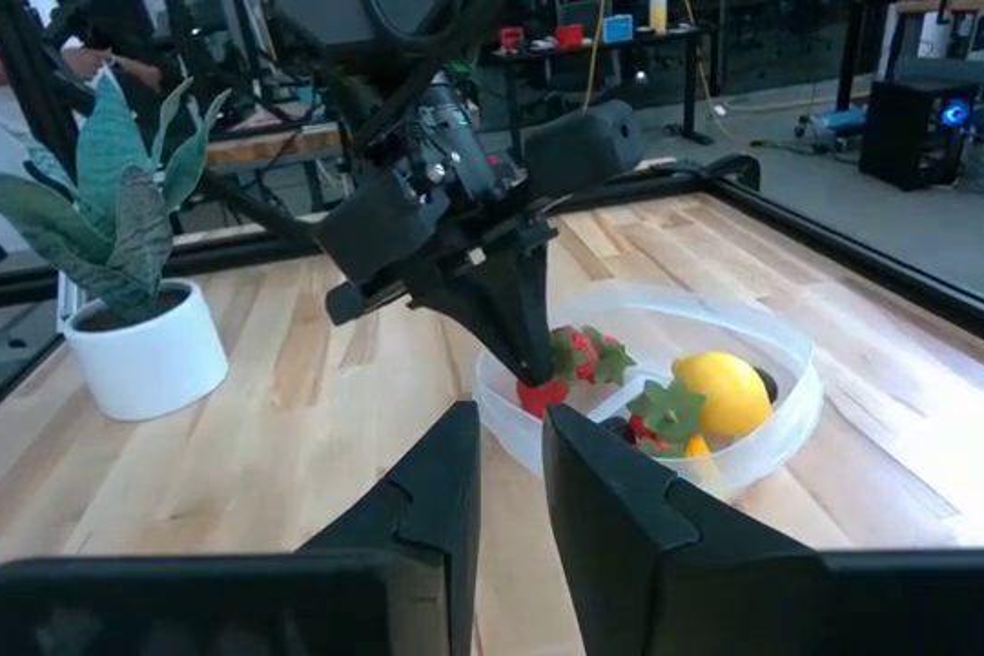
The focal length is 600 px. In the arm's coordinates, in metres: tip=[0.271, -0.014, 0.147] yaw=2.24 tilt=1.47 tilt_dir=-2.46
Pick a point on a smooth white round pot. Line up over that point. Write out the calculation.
Smooth white round pot: at (150, 347)
Where the gripper would land: below the image
Error right in the image: about -0.253 m
Error up in the image: about 0.279 m
Image right, in the arm's axes = (cos(yaw), sin(yaw)) = (cos(2.24), sin(2.24)) = (-0.620, 0.784)
Image up, in the arm's axes = (-sin(yaw), cos(yaw)) = (-0.784, -0.620)
Move = error right * image right + error up * image up = -0.253 * (-0.620, 0.784) + 0.279 * (-0.784, -0.620) = (-0.062, -0.371) m
New position = tip + move = (0.271, -0.014) + (-0.062, -0.371) = (0.209, -0.385) m
Length of the move = sqrt((-0.062)^2 + (-0.371)^2) = 0.376 m
Lined up to begin with (within 0.02 m)? 0.376 >= 0.02, so no
